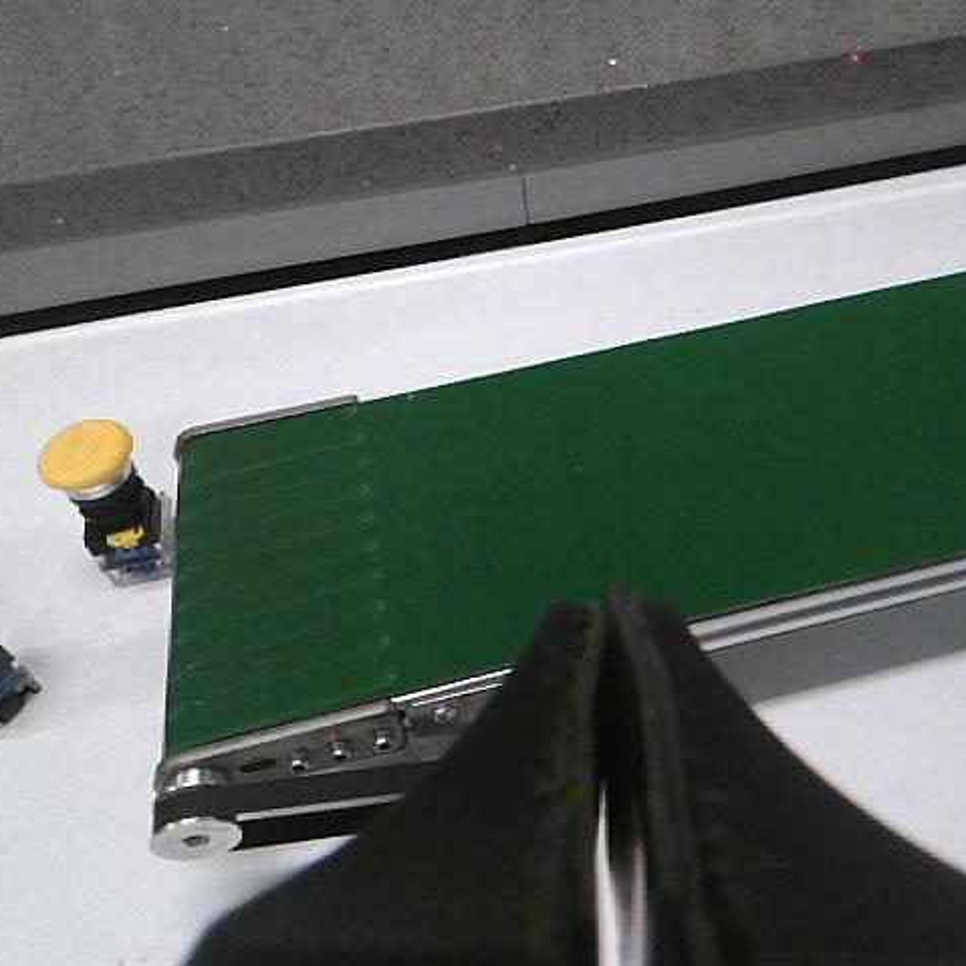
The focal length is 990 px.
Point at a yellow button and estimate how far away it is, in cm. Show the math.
Location: (89, 452)
Edge pixels: (39, 455), (130, 455)
Size in the image = 130 - 39 = 91 px
Actual size: about 3.8 cm
Depth = focal length * actual size / size in the image = 990 * 3.8 / 91 = 41.3 cm
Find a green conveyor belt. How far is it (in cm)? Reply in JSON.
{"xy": [378, 549], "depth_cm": 38.5}
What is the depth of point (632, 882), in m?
0.098
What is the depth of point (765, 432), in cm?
41.4
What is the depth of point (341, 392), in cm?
54.4
